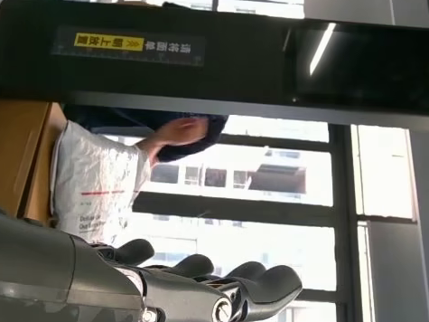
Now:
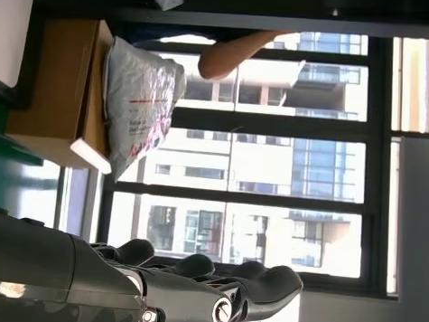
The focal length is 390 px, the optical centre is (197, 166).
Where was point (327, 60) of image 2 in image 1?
[288, 145]
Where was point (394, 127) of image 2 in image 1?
[358, 211]
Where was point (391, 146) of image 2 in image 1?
[358, 230]
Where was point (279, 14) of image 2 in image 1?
[250, 100]
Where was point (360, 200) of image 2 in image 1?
[332, 288]
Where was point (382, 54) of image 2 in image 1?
[341, 141]
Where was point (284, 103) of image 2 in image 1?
[250, 187]
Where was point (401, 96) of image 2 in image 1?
[362, 180]
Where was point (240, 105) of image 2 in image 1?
[207, 188]
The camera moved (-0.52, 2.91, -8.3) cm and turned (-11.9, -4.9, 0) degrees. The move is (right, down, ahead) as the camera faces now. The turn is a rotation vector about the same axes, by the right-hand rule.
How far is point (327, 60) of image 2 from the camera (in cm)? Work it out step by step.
Match in image 1: (288, 145)
Lens distortion: small
With the camera's turn undone = (288, 145) rotated by (11.9, 4.9, 0) degrees = (328, 60)
Shift in x = 328 - 327 = 1 px, too small to triangulate
Depth by eye ~ 336.6 cm
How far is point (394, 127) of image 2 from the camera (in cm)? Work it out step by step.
Match in image 1: (358, 211)
Lens distortion: small
With the camera's turn undone = (358, 211) rotated by (11.9, 4.9, 0) degrees = (398, 130)
Shift in x = 398 - 394 = 4 px, too small to triangulate
Depth by eye ~ 313.1 cm
